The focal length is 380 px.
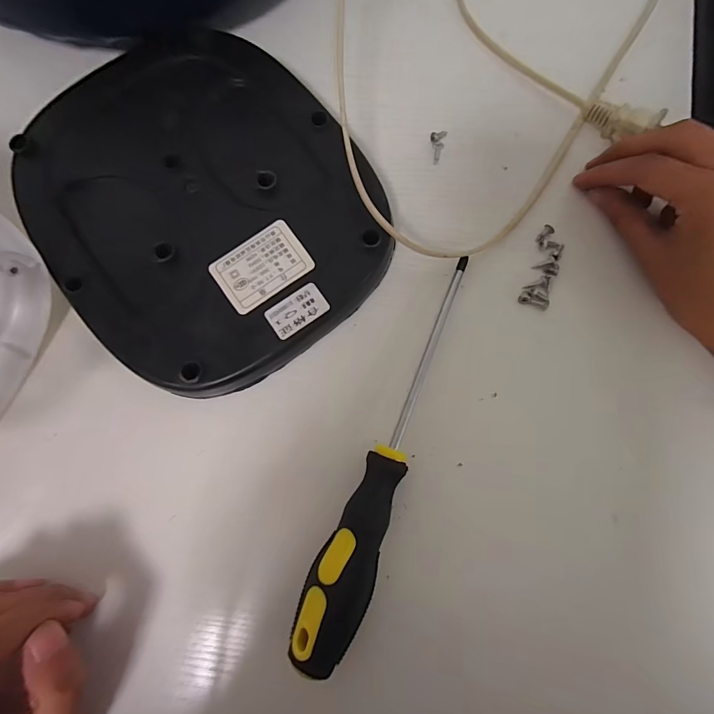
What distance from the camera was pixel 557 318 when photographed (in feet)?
0.741

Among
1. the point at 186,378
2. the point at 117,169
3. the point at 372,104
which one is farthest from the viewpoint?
the point at 372,104

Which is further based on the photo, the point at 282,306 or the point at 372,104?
the point at 372,104

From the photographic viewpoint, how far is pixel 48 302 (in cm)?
22.1

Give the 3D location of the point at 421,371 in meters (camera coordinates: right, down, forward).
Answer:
(0.036, 0.008, 0.213)

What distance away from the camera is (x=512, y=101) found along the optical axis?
0.810ft

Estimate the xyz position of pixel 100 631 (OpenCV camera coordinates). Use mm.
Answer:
(-130, 139, 202)

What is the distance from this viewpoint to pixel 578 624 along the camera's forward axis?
19.5 cm

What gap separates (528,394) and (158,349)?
0.206 meters

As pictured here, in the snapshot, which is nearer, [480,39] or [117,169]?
[117,169]

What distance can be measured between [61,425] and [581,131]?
36.6cm

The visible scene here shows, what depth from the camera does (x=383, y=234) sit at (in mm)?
211

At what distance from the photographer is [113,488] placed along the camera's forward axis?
21.5cm

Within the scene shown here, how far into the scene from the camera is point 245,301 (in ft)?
0.693

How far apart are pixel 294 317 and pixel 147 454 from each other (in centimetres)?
11.3

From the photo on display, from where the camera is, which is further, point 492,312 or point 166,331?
point 492,312

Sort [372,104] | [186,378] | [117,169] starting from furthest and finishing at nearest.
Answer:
[372,104] → [117,169] → [186,378]

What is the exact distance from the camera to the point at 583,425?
21.7 cm

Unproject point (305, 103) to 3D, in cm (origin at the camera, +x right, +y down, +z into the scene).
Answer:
(-3.1, -15.6, 23.3)

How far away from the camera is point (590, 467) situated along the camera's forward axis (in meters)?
0.211

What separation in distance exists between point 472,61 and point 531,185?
0.321 ft

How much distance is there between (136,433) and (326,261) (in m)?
0.144

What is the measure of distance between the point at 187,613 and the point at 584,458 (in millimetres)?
227
